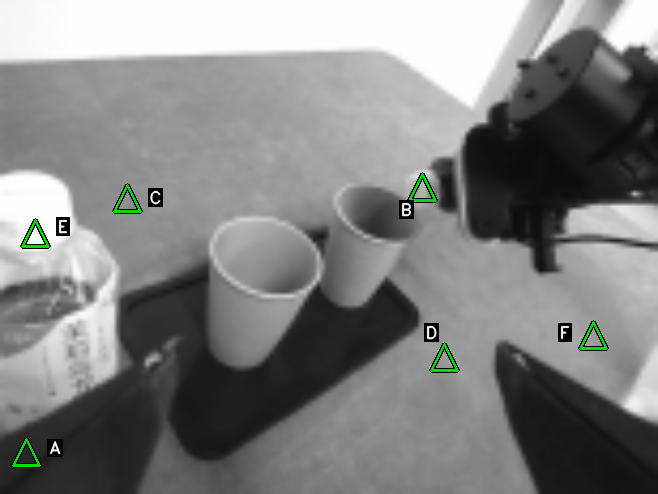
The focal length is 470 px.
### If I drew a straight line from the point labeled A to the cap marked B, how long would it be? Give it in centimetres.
37.3

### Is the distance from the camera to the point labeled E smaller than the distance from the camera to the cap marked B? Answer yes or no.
yes

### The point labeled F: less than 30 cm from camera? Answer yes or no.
no

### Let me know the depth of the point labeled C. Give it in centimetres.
50.5

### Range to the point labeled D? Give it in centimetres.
48.1

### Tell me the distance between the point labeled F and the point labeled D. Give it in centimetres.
23.1

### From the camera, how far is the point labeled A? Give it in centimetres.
7.6

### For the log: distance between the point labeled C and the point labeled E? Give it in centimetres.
34.5

